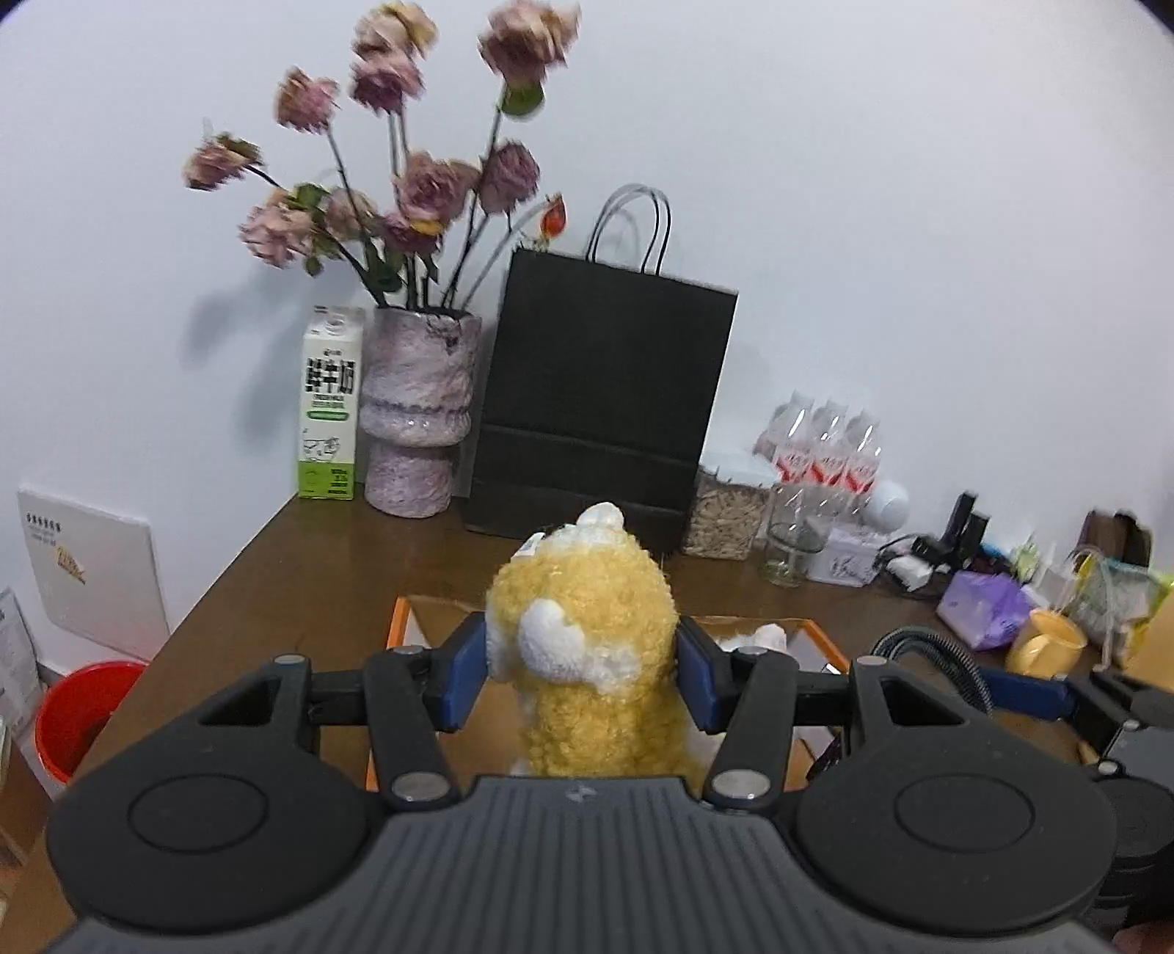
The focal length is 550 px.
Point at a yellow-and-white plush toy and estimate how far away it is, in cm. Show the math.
Position in the image: (580, 614)
Opposite edges: (515, 686), (673, 638)
Size in the image = sqrt((673 - 515)^2 + (686 - 638)^2) = 165 px
Real size: about 4.3 cm
Distance from the camera = focal length * real size / size in the image = 550 * 4.3 / 165 = 14.3 cm
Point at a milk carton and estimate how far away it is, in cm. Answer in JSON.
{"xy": [332, 346], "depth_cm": 56.9}
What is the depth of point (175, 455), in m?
0.690
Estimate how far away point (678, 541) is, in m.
0.663
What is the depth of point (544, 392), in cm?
59.9
